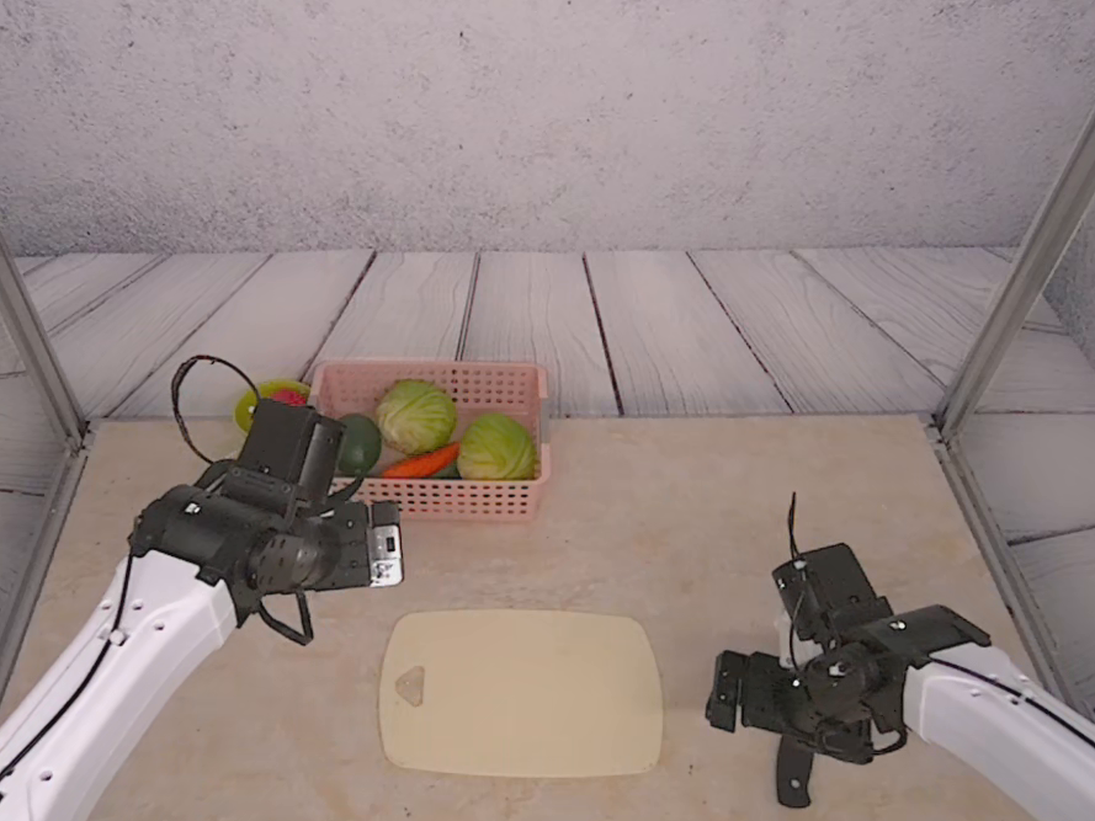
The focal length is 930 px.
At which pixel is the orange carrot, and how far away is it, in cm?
(425, 463), 115.3 cm
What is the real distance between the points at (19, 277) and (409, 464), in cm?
51.0
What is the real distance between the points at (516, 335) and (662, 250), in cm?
20.4
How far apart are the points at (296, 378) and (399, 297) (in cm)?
19.0
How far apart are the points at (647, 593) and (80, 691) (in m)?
0.712
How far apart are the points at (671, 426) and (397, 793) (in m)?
0.611
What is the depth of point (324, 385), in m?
1.191
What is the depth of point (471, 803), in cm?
90.2
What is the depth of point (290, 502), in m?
0.602
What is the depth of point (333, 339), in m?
1.175
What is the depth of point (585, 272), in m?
1.103
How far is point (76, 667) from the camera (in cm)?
48.2
